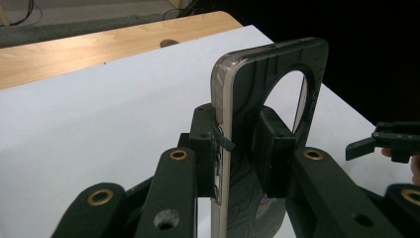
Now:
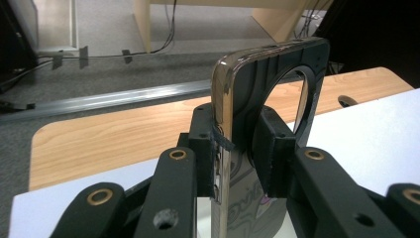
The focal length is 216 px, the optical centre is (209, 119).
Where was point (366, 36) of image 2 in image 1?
out of view
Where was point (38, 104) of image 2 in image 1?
out of view
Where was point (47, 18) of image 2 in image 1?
out of view
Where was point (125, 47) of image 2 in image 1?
out of view
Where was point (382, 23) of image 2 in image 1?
out of view
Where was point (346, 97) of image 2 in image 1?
[170, 41]
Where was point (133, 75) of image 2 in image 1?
out of view
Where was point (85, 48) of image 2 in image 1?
out of view
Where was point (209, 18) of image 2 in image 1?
out of view
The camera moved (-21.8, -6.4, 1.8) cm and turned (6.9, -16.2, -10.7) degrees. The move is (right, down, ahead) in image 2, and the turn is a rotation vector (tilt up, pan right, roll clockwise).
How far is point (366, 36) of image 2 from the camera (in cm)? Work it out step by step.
Same point in image 1: out of view, so can't triangulate
Depth by eye ≈ 124.6 cm
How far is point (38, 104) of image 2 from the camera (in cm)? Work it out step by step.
Same point in image 1: out of view, so can't triangulate
Depth by eye ≈ 105.3 cm
